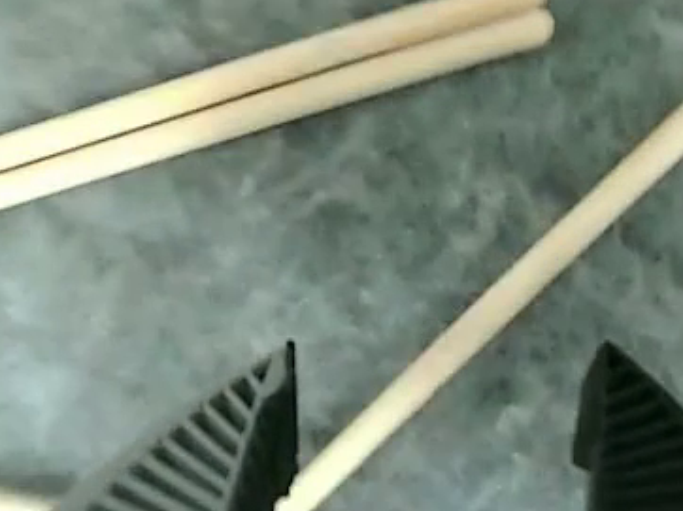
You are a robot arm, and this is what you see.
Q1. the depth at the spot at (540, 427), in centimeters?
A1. ~14.9 cm.

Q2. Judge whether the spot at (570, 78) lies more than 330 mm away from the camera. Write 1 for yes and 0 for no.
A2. 0

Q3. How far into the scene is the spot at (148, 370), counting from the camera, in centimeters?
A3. ~15.7 cm.

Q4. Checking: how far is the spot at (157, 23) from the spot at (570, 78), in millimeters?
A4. ~70 mm.

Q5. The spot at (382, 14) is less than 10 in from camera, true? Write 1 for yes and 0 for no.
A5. 1

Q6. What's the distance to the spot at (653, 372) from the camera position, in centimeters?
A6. ~14.4 cm.

